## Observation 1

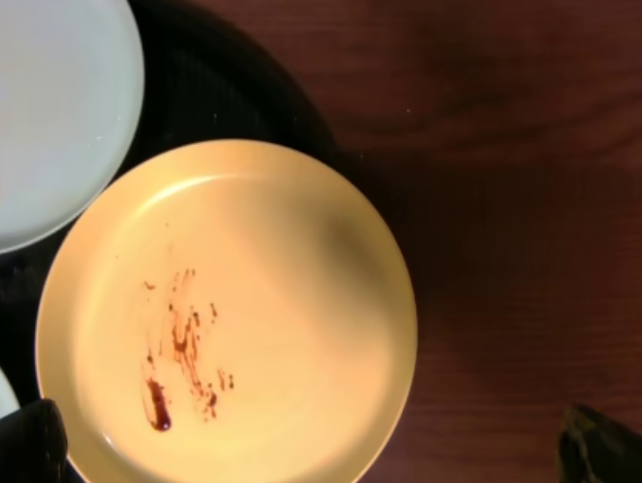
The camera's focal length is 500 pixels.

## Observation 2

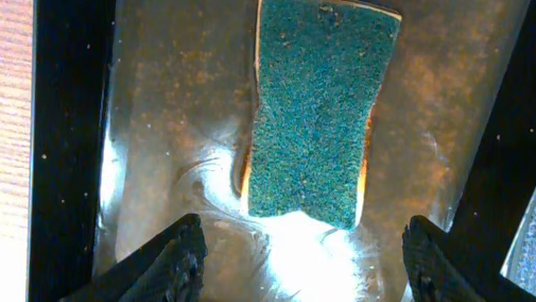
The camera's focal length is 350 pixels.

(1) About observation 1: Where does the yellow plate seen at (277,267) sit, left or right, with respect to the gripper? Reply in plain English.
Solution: Left.
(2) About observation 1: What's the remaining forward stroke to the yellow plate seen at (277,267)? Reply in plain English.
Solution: 16.2 centimeters in the pointing direction.
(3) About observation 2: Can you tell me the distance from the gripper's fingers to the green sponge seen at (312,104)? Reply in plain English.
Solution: It measures 5.1 centimeters.
